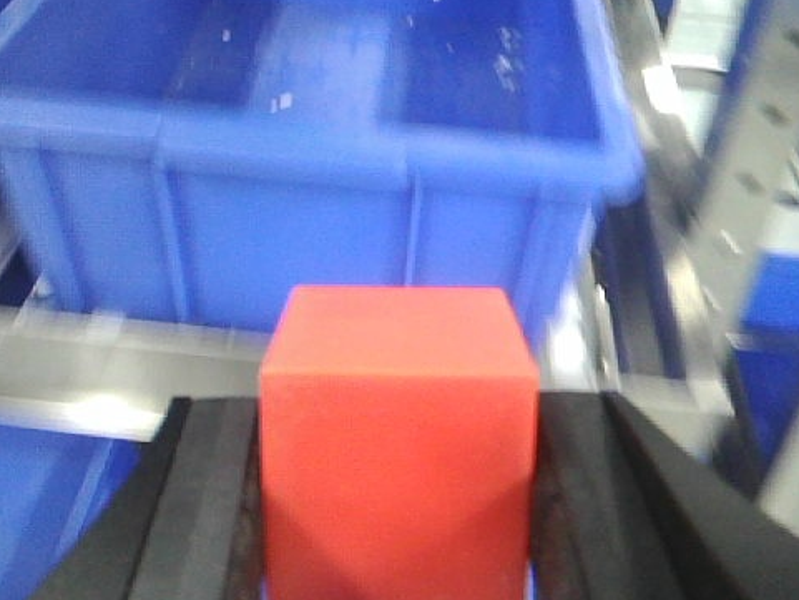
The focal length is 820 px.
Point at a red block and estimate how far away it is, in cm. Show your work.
Location: (399, 393)
Endpoints: (261, 449), (534, 449)
Size in pixels = 534 - 261 = 273 px
Physical size: about 3.4 cm
Distance from the camera = focal length * physical size / size in pixels = 820 * 3.4 / 273 = 10.2 cm
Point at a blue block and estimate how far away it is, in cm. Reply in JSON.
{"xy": [288, 72], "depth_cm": 76.0}
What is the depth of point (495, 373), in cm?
9.9
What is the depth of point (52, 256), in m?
0.483
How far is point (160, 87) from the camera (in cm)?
70.8
